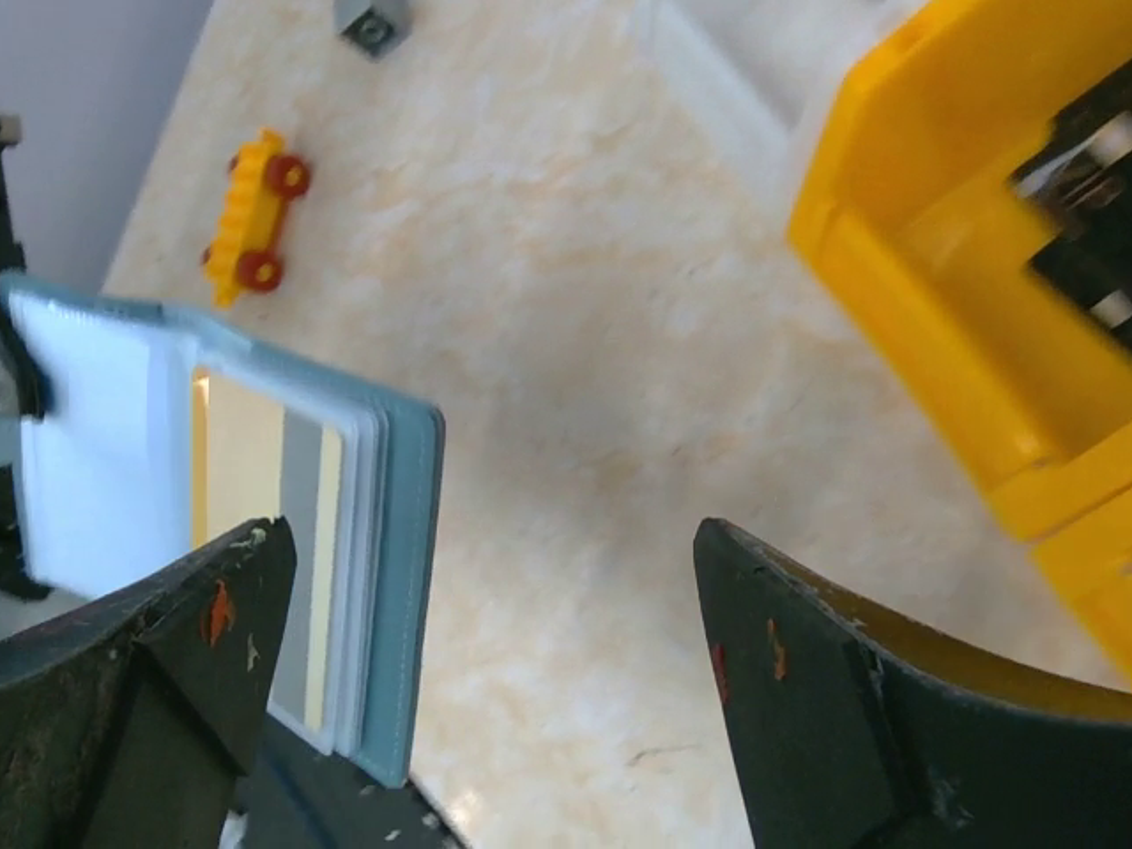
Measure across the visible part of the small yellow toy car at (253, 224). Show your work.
Physical span ≈ 11.5 cm
Edges: (230, 304), (280, 135)
Apparent span = √((280 − 230)² + (304 − 135)²) = 176 px
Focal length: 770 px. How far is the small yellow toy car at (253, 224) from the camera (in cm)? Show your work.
Distance from the camera = focal length × physical span ÷ apparent span = 770 × 11.5 ÷ 176 = 50.3 cm
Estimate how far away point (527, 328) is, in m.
0.363
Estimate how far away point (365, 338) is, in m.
0.437
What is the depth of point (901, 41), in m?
0.196
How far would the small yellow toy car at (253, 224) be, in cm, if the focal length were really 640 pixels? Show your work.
Distance from the camera = focal length × physical span ÷ apparent span = 640 × 11.5 ÷ 176 = 41.8 cm
